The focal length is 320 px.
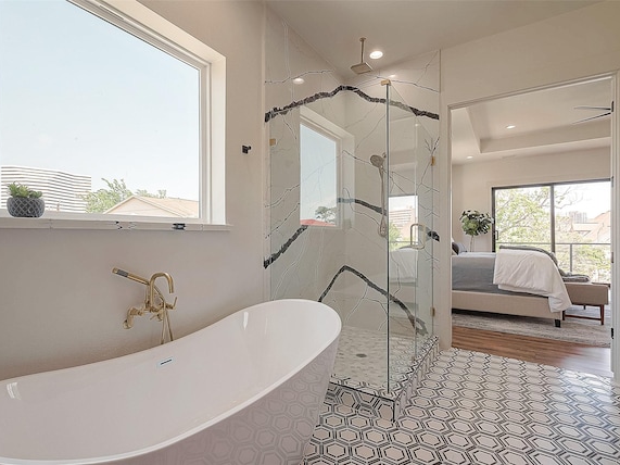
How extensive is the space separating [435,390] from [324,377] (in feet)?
3.93

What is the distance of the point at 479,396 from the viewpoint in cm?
206

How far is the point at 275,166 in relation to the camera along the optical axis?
2.42m

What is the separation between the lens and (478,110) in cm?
438

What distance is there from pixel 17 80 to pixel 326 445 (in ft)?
6.91

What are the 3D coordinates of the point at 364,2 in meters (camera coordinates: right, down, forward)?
(0.38, -1.64, 2.33)

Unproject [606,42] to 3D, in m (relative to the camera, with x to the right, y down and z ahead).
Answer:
(2.08, -1.33, 2.35)

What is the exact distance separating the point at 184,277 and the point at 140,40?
4.36 feet

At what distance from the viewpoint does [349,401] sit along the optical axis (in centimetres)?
190

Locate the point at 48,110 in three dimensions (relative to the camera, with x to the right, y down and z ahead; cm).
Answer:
(-114, -53, 138)

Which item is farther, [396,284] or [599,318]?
[599,318]

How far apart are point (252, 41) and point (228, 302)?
1798 mm

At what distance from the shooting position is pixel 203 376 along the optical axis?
1538 millimetres

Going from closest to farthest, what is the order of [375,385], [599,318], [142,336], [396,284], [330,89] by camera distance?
[142,336] < [375,385] < [396,284] < [330,89] < [599,318]

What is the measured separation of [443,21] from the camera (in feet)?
8.37

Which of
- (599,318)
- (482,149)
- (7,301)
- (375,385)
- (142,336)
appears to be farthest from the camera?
(482,149)

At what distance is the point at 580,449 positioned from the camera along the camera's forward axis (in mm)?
1580

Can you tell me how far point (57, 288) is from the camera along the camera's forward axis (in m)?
1.27

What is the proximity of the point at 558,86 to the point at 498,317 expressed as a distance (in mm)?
2614

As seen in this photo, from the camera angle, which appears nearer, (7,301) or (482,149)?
(7,301)

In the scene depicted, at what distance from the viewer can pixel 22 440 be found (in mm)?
953

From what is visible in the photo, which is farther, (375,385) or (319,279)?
(319,279)

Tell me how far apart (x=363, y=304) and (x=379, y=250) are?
0.49 m
